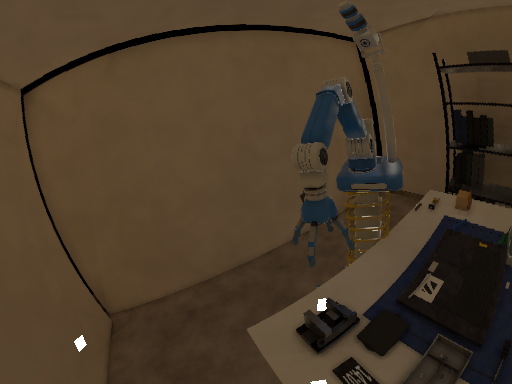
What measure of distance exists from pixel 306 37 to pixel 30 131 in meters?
3.371

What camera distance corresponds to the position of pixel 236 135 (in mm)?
2041

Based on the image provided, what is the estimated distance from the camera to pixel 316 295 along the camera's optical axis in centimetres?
79.3

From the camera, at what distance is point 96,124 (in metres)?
1.431

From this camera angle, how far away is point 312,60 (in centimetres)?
225.8

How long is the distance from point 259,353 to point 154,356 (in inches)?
35.72

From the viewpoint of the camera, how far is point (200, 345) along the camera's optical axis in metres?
1.330

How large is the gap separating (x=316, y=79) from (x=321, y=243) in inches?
81.20

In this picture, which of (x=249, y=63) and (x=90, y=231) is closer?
(x=90, y=231)

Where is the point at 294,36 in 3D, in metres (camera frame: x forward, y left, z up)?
(2.088, -0.487, 1.966)

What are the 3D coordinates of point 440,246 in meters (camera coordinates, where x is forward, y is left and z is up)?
(0.723, -0.920, -0.272)

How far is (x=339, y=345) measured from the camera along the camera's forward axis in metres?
0.533

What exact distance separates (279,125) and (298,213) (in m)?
1.097

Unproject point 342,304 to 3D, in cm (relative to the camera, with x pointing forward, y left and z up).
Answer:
(70.2, -34.8, -45.2)

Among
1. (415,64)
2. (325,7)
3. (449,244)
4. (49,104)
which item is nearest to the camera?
(449,244)

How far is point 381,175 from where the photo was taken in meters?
0.750

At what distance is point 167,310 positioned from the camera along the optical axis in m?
1.772

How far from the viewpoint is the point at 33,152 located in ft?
3.758

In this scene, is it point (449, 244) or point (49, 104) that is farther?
point (49, 104)

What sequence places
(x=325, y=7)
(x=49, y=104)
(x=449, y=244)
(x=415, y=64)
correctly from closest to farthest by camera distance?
(x=449, y=244), (x=49, y=104), (x=325, y=7), (x=415, y=64)

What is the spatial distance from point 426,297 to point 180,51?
250.2 cm

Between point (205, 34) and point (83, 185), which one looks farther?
point (205, 34)

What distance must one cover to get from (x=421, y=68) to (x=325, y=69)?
1380mm
